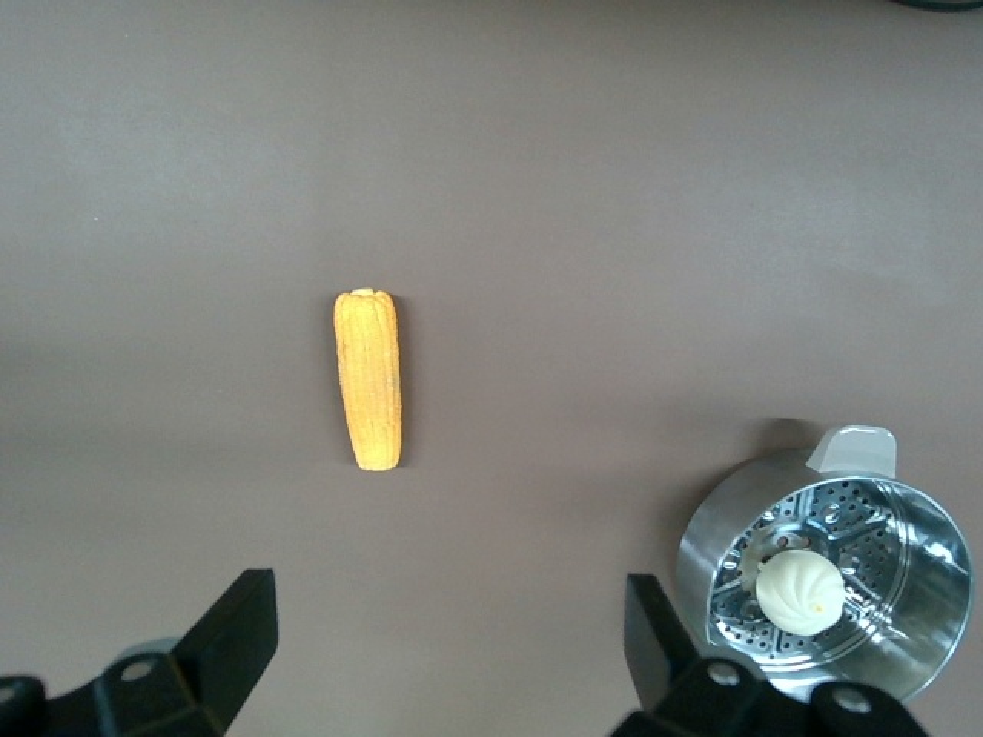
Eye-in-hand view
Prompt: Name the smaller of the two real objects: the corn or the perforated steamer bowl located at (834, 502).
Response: The corn.

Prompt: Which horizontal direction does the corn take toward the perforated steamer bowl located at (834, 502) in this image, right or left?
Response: Right.

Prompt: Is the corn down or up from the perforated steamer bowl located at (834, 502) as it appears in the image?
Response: Up.

